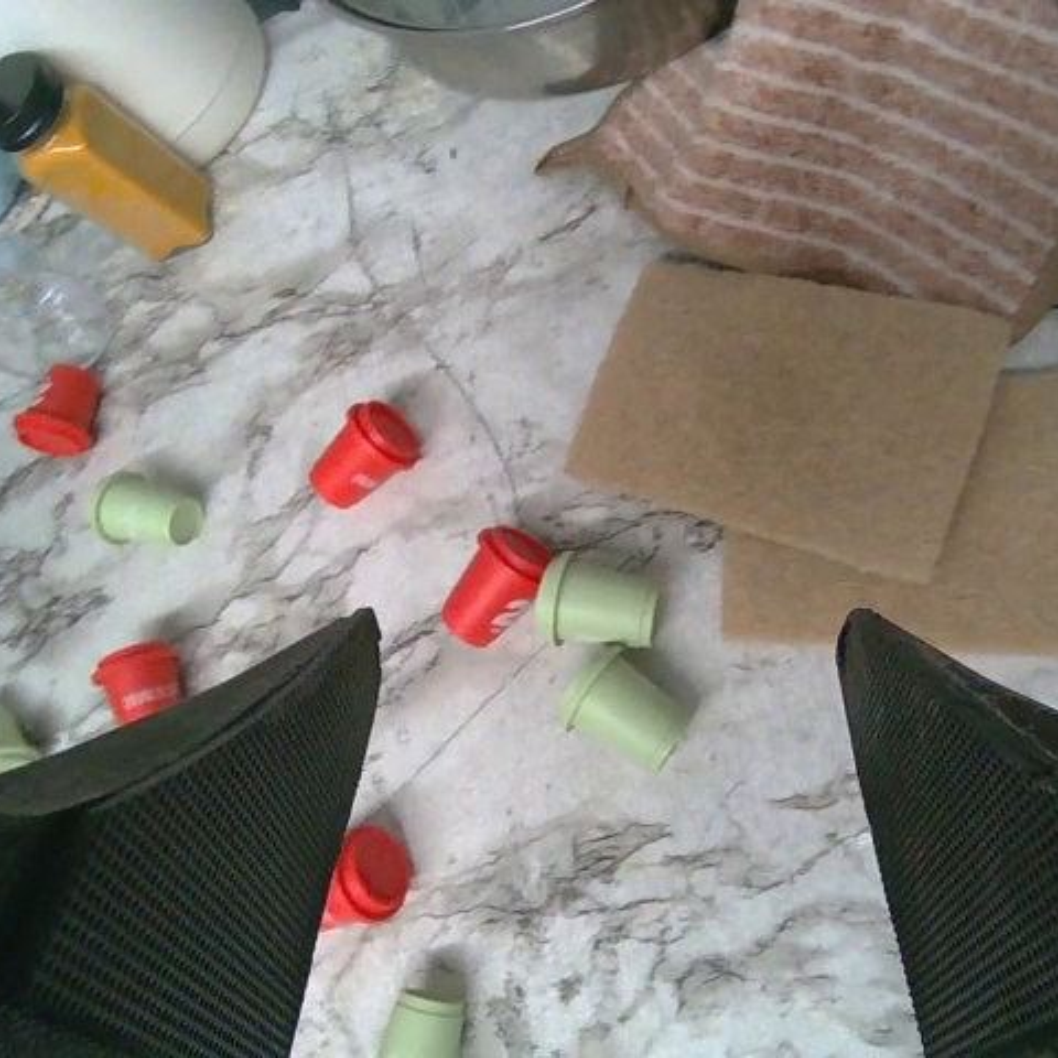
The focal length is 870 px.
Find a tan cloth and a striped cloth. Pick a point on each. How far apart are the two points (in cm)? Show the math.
Tan cloth: at (801, 413), depth: about 31.9 cm
Striped cloth: at (913, 148), depth: about 30.2 cm
Offset across the image: about 9.8 cm
Depth offset = 31.9 - 30.2 = 1.7 cm
Total distance = sqrt(offset across the image^2 + depth offset^2) = sqrt(9.8^2 + 1.7^2) = 9.9 cm
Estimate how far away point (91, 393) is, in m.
0.460
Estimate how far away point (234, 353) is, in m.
0.446
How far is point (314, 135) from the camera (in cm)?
46.5
